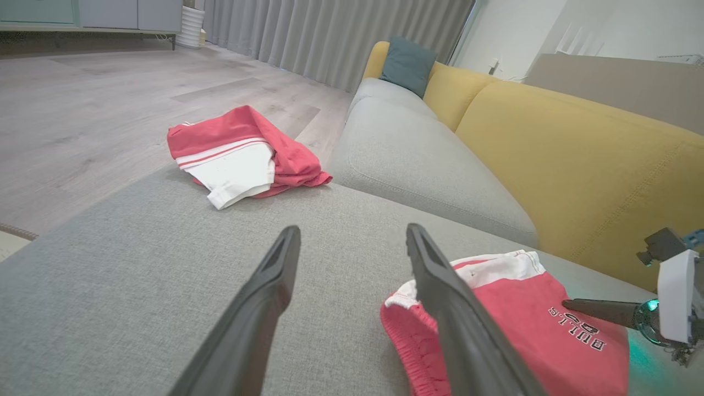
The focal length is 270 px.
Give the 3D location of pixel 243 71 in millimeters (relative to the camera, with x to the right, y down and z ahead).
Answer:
(-1050, -1353, 2587)

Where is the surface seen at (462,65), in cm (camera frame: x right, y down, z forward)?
(116.2, -152.5, 278.8)

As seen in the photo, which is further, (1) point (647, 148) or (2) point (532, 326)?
(1) point (647, 148)

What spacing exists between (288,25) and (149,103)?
2506 millimetres

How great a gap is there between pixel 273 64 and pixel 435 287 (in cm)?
395.9

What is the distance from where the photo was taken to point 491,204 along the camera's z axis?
67.8cm

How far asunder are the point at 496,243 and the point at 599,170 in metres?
0.425

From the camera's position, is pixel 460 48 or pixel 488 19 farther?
pixel 460 48

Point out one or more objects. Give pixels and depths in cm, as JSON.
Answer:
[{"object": "garment", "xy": [528, 329], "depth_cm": 27.1}]

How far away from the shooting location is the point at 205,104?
1566 mm

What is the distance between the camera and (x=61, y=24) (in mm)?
1413

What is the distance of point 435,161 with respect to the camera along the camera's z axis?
0.750m

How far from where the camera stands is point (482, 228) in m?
0.648

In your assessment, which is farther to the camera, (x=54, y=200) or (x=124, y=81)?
(x=124, y=81)

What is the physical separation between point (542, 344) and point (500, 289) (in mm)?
66

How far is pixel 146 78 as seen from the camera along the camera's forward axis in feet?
5.276

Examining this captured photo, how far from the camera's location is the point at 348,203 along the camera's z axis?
0.404m

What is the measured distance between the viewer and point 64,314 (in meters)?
0.173
